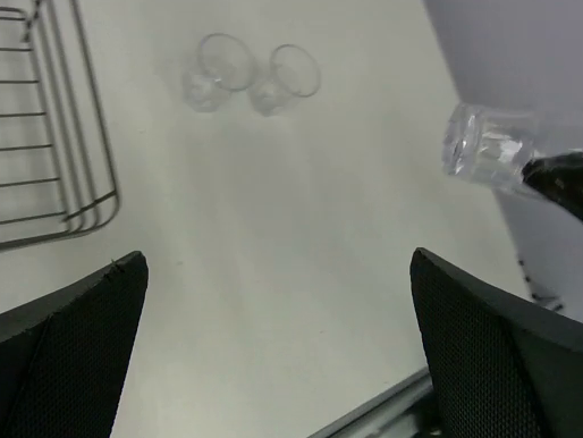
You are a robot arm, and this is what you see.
Depth to the point at (20, 167), please.
(A) 66.2 centimeters (B) 117.7 centimeters (C) 37.2 centimeters
-> C
Quick one: the point at (219, 32) nearer the lens than the point at (56, 52)?
(A) Yes (B) No
-> B
Of the point at (404, 212) and the point at (2, 194), which has the smaller depth?
(A) the point at (404, 212) (B) the point at (2, 194)
-> B
please estimate depth for the point at (365, 104)
(A) 91.8 centimeters (B) 43.2 centimeters (C) 63.0 centimeters (D) 133.8 centimeters
-> C
depth from camera for the point at (193, 101)
(A) 88.8 centimeters (B) 48.0 centimeters
-> B
